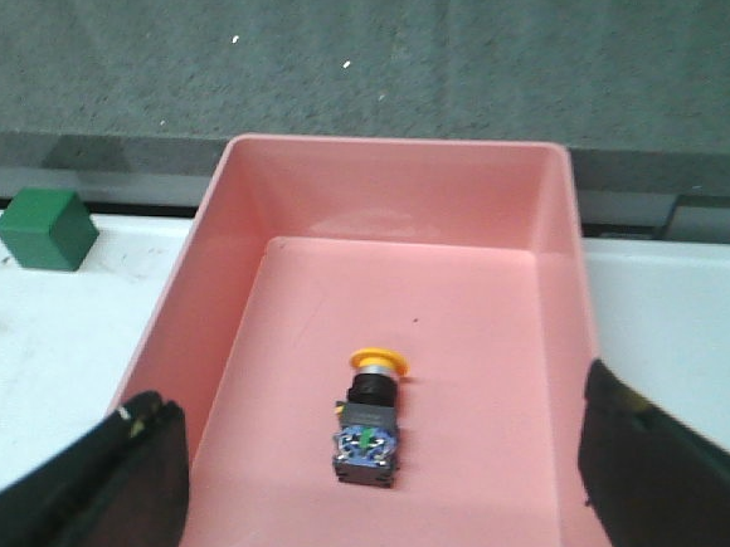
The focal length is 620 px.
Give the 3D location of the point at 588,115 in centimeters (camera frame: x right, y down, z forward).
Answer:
(16.8, -11.9, 46.7)

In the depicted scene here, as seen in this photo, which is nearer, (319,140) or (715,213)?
(319,140)

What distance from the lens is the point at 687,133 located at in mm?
446

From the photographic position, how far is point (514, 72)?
20.22 inches

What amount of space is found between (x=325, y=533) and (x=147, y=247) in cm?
29.0

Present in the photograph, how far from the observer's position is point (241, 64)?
542 mm

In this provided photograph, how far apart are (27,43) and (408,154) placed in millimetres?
399

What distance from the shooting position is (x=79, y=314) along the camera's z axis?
0.49 meters

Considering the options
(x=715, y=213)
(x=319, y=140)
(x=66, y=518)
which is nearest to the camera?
(x=66, y=518)

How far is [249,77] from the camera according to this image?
1.736 feet

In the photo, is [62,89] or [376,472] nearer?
[376,472]

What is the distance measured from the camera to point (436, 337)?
448 mm

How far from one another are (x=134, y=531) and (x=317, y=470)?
0.30 m

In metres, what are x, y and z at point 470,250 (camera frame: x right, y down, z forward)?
(0.085, -0.018, 0.500)

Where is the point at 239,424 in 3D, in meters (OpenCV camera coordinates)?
(-0.082, 0.099, 0.411)

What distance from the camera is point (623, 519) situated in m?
0.10

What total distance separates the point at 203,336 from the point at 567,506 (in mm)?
241

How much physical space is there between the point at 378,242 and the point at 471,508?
0.734 ft

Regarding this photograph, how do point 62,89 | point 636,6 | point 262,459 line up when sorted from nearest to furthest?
point 262,459 → point 62,89 → point 636,6

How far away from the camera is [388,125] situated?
473mm

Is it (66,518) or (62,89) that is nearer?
(66,518)

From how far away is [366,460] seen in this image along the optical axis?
1.163 feet

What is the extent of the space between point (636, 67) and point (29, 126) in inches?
19.32
